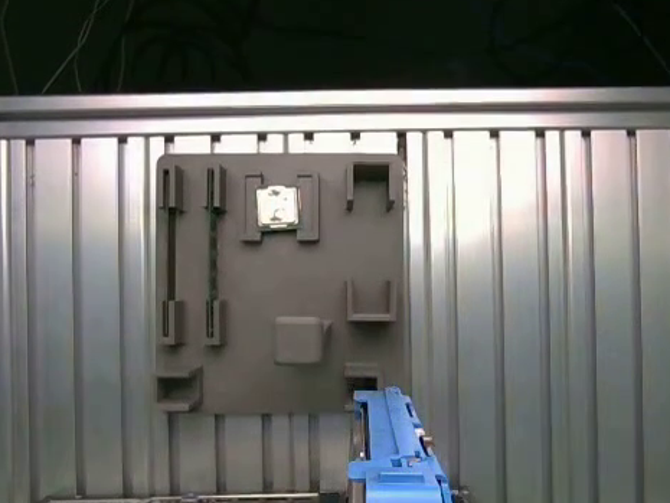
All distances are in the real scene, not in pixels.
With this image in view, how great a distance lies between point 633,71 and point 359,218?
1.17 metres

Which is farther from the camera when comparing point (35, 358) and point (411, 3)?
point (411, 3)

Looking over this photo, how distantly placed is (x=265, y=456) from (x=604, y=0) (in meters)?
1.36

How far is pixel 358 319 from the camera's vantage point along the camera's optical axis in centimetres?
43.7

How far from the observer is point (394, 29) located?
136.6cm

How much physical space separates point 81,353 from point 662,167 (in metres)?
0.53

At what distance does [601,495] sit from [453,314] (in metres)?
0.20

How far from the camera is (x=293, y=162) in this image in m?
0.49

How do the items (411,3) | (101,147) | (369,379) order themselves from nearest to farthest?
(369,379) < (101,147) < (411,3)

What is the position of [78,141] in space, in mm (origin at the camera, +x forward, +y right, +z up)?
(511, -221, 94)

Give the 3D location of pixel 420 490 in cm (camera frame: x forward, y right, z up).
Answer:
(11.8, 1.8, -5.1)

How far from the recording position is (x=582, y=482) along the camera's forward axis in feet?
1.51

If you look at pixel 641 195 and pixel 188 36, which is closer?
pixel 641 195

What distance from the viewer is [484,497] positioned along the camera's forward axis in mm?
462

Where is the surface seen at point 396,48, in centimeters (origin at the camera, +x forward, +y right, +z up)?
(136.3, 14.6, 47.2)

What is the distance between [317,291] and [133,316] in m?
0.16

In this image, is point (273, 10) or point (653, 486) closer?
point (653, 486)

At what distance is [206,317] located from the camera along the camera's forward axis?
46.1 centimetres

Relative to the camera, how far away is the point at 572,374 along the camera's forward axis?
471mm

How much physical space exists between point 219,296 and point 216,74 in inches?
40.10

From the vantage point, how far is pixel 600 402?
18.39 inches

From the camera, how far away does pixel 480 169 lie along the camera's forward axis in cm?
49.0

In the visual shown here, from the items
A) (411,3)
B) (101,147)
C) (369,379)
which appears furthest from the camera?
(411,3)
